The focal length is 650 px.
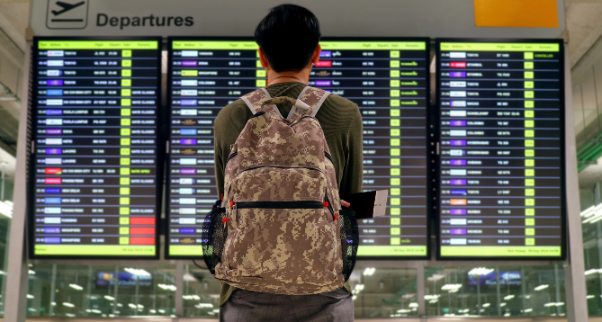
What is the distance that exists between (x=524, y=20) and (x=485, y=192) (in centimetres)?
117

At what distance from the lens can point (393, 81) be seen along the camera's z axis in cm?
409

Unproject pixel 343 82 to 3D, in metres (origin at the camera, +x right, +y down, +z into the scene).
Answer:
(0.27, -0.50, 4.10)

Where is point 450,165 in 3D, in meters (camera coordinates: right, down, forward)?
(0.93, 0.03, 4.02)

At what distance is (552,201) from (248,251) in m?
2.92

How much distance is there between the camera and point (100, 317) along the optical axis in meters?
4.44

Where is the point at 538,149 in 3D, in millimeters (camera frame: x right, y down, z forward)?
(1491, -70, 4031)

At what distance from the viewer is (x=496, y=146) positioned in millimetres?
4034

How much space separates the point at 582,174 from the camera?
19.5 ft

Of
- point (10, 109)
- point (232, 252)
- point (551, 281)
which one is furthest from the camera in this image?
point (10, 109)

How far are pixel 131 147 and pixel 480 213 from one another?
2204 mm

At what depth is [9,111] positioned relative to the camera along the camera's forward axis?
19.6ft

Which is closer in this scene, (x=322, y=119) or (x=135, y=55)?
(x=322, y=119)

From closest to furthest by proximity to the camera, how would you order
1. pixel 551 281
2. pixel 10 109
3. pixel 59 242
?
pixel 59 242
pixel 551 281
pixel 10 109

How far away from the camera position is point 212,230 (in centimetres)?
172

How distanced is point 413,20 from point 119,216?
7.35 feet

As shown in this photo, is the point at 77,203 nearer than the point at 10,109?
Yes

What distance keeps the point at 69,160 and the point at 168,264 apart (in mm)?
972

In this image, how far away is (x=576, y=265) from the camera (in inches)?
157

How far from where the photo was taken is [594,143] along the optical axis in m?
5.97

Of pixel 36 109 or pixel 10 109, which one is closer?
pixel 36 109

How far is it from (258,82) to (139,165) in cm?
91

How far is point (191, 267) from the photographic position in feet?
15.1
